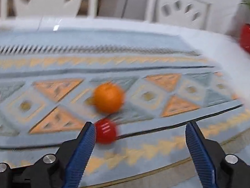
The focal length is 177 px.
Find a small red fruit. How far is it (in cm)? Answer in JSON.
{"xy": [106, 131], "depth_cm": 20.5}
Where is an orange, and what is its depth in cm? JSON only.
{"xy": [109, 97], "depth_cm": 24.0}
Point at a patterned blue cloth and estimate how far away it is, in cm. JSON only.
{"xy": [31, 80], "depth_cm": 24.9}
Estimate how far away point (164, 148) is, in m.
0.240
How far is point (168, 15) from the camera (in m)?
0.711
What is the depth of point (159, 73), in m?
0.357
